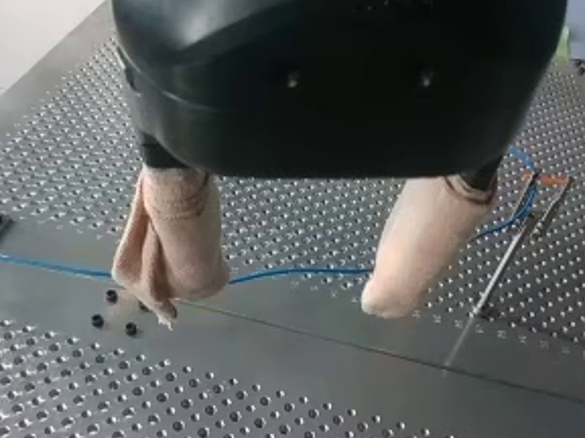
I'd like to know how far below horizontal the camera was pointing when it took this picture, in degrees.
approx. 41 degrees

